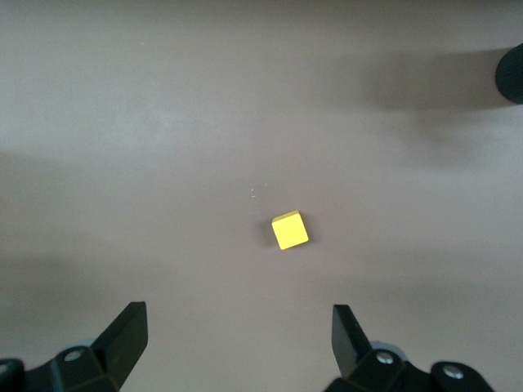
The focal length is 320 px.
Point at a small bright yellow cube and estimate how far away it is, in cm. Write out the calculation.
Position in the image: (288, 226)
Endpoints: (284, 215), (295, 245)
Apparent size = sqrt((295 - 284)**2 + (245 - 215)**2) = 32 px
Actual size ~ 5.4 cm
Depth = focal length * actual size / apparent size = 320 * 5.4 / 32 = 54.0 cm
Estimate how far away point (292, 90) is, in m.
0.559
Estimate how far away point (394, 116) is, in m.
0.550
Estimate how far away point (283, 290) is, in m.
0.592
